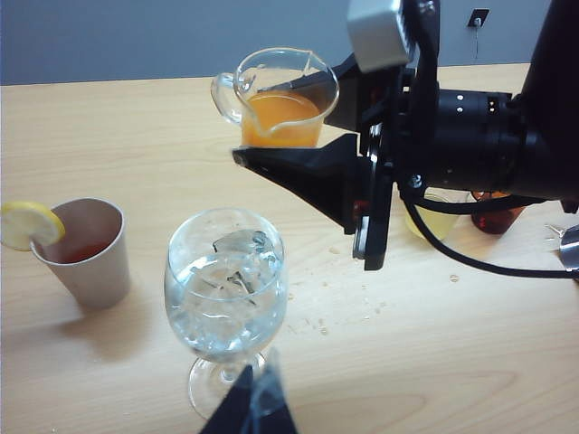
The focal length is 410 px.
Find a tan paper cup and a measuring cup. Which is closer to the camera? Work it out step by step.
Tan paper cup: pixel (85, 261), depth ≈ 33.7 cm
Measuring cup: pixel (280, 94), depth ≈ 24.8 cm
Depths: 24.8 < 33.7
Closer to the camera: measuring cup
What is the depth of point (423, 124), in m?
0.211
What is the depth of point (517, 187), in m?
0.225
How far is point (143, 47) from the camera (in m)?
1.651
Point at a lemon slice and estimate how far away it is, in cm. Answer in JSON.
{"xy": [27, 221], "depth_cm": 33.7}
